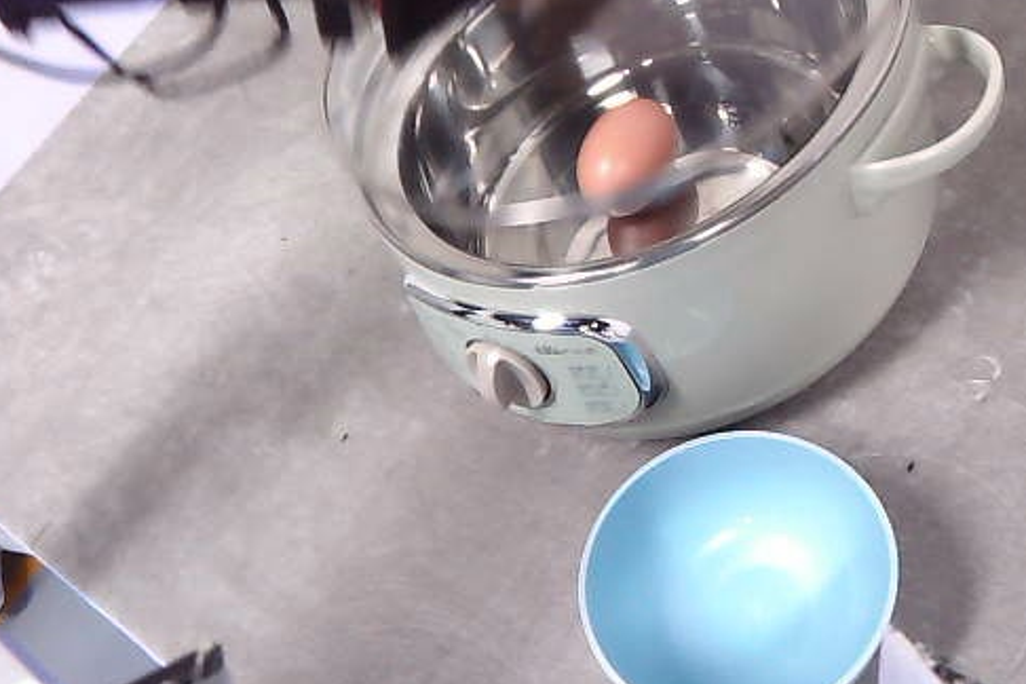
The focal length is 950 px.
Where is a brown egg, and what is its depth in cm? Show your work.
Position in the image: (628, 146)
Edges: (576, 171), (672, 123)
Size in the image = √((672 − 576)² + (171 − 123)²) = 107 px
Physical size ≈ 4.9 cm
Distance = focal length × physical size ÷ size in the image = 950 × 4.9 ÷ 107 = 43.5 cm
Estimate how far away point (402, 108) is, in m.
0.432
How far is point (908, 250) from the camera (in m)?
0.396
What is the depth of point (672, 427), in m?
0.416
